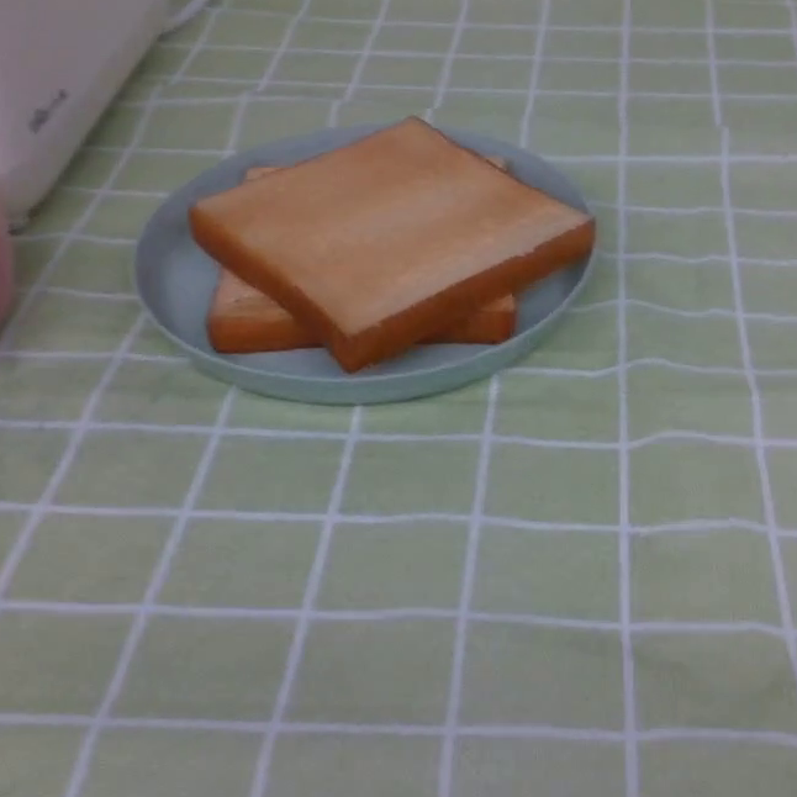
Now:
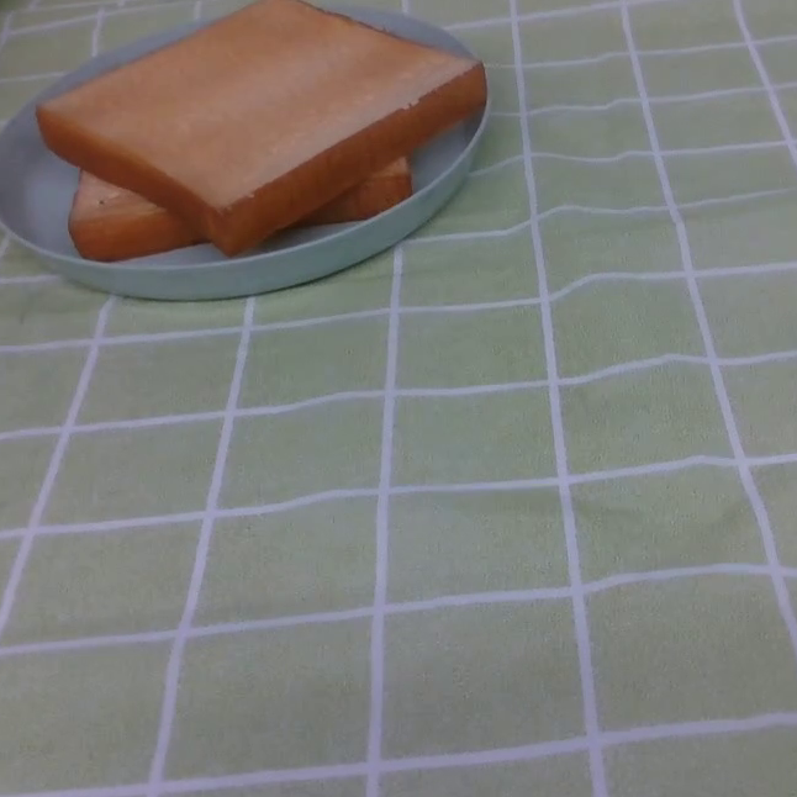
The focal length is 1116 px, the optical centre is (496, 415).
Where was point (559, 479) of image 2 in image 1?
[622, 624]
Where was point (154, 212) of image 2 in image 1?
[284, 318]
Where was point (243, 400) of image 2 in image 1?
[344, 506]
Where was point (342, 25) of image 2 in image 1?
[466, 159]
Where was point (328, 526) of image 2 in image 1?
[411, 641]
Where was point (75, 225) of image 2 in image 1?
[213, 320]
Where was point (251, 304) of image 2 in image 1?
[357, 412]
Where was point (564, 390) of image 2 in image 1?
[633, 538]
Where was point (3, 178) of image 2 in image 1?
[148, 261]
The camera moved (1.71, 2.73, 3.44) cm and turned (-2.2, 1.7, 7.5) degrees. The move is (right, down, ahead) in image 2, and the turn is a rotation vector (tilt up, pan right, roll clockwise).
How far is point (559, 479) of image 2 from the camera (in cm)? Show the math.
Same point in image 1: (622, 624)
Lens distortion: small
With the camera's turn undone = (622, 624) rotated by (2.2, -1.7, -7.5) degrees = (611, 564)
Parallax in y = 564 − 479 = 85 px
Pixels from centre = 564 − 415 = 149 px
Depth = (focal length × move down − pixels from centre × move ahead) / parallax = (1116 × 2.73 − 149 × 3.44) / 85 = (3046.68 − 512.56) / 85 = 2534.12 / 85 = 29.8 cm
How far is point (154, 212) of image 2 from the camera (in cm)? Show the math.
Same point in image 1: (284, 318)
Lens distortion: small
With the camera's turn undone = (284, 318) rotated by (2.2, -1.7, -7.5) degrees = (235, 305)
Parallax in y = 305 − 212 = 93 px
Pixels from centre = 305 − 415 = -110 px
Depth = (focal length × move down − pixels from centre × move ahead) / parallax = (1116 × 2.73 − (-110) × 3.44) / 93 = (3046.68 − (-378.4)) / 93 = 3425.08 / 93 = 36.8 cm
